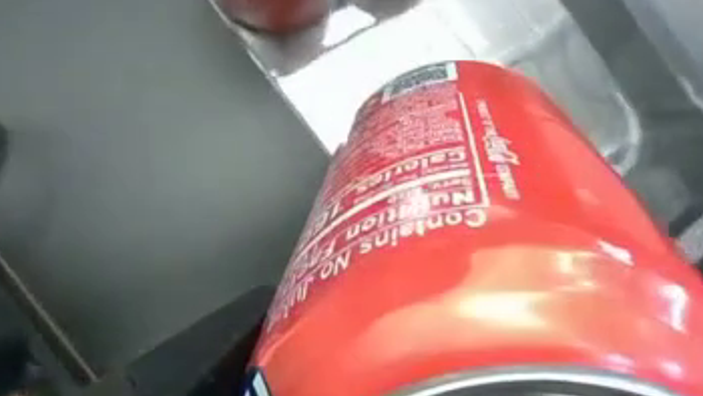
Question: depth of the spot at pixel 565,73
Reply in plain English.
Answer: The spot at pixel 565,73 has a depth from the camera of 33.8 centimeters.

Question: How far back from the lens is the red soda can @ 513,278? Reply in plain English.
Answer: From the viewpoint of this photo, the red soda can @ 513,278 is 6.1 centimeters away.

Question: Can you see whether the spot at pixel 227,161 or the spot at pixel 581,268 is farther from the camera? Reply in plain English.
Answer: Between the spot at pixel 227,161 and the spot at pixel 581,268, the one lying at greater depth is the spot at pixel 227,161.

Question: Estimate the camera's range to the spot at pixel 258,220. Reply in plain English.
Answer: The spot at pixel 258,220 lies at roughly 32.4 centimeters from the camera.

Question: How far apart are the spot at pixel 565,73 and the red soda can @ 513,278 in real space, point to point? Reply in plain English.
Answer: Measured point to point, the spot at pixel 565,73 and the red soda can @ 513,278 are 30.3 centimeters apart.

Question: Quick one: the spot at pixel 507,165 nearer the lens than the spot at pixel 306,67?
Answer: Yes.

Question: What's the range from the camera to the spot at pixel 513,222? Reply in plain English.
Answer: The estimated depth of the spot at pixel 513,222 from the camera is 6.7 centimeters.

